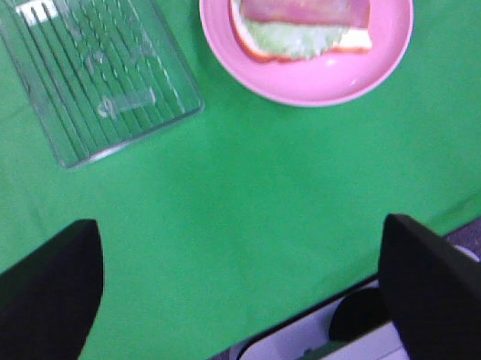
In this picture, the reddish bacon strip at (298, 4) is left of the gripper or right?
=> right
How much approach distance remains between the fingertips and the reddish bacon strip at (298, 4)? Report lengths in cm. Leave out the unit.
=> 35.1
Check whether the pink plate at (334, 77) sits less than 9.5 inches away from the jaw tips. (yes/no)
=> No
